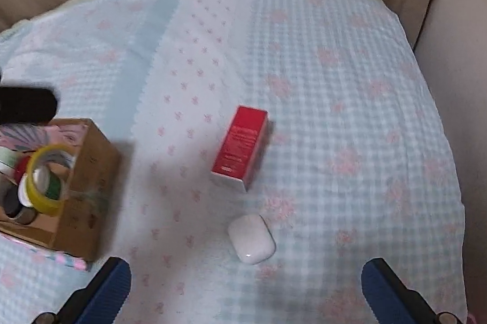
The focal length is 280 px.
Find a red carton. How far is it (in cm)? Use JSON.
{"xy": [242, 147], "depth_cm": 32.7}
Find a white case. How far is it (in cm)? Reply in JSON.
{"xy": [251, 238], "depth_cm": 31.3}
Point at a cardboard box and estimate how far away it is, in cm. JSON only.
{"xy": [88, 187], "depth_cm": 30.4}
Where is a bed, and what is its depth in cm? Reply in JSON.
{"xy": [333, 58], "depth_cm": 42.5}
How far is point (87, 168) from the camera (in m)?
0.299
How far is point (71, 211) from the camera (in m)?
0.271
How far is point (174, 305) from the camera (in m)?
0.293
